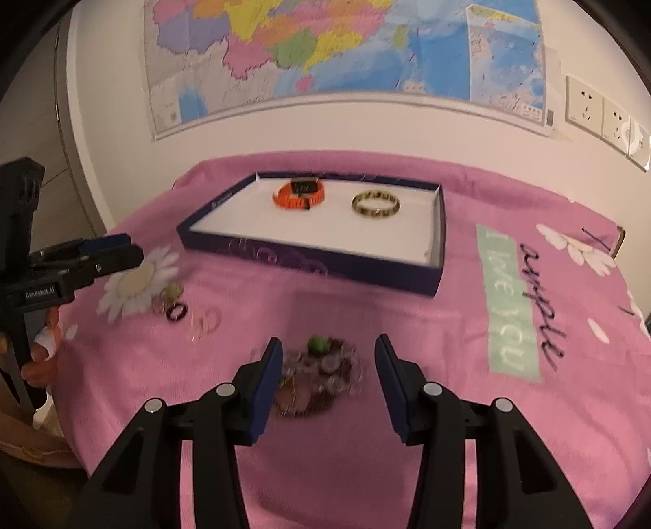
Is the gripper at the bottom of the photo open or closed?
It is open.
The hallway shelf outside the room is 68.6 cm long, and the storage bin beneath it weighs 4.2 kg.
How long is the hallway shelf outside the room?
68.6 cm
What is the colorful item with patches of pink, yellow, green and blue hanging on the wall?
It is a map.
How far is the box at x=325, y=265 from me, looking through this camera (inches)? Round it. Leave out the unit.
8
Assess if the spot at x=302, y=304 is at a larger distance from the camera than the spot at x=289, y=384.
Yes.
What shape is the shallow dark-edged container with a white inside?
It is rectangular.
